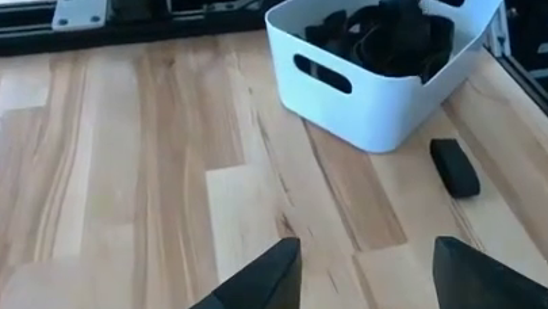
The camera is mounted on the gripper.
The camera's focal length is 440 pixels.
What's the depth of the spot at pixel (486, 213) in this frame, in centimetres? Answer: 31.0 centimeters.
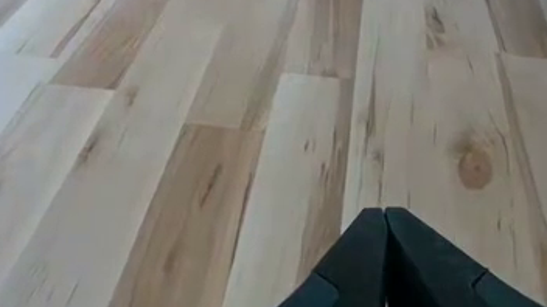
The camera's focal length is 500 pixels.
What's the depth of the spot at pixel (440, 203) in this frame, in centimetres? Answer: 23.2 centimeters.
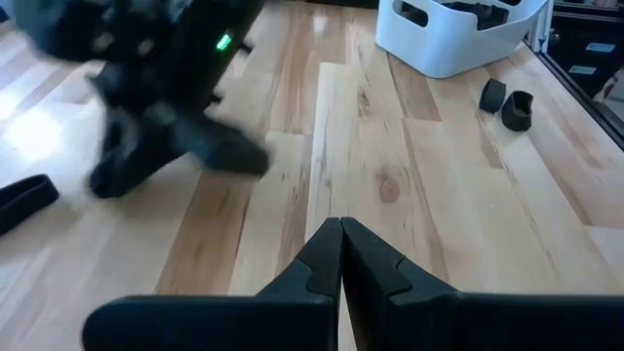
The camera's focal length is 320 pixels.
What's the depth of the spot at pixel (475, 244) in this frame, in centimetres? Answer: 22.9 centimeters.
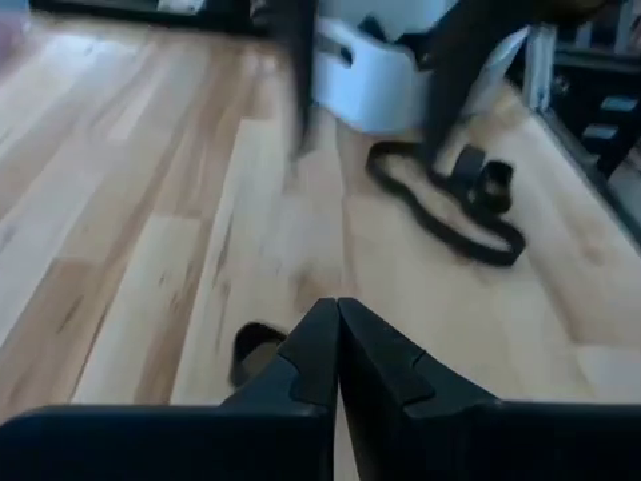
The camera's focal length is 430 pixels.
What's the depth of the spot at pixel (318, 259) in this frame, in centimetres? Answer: 28.0 centimeters.
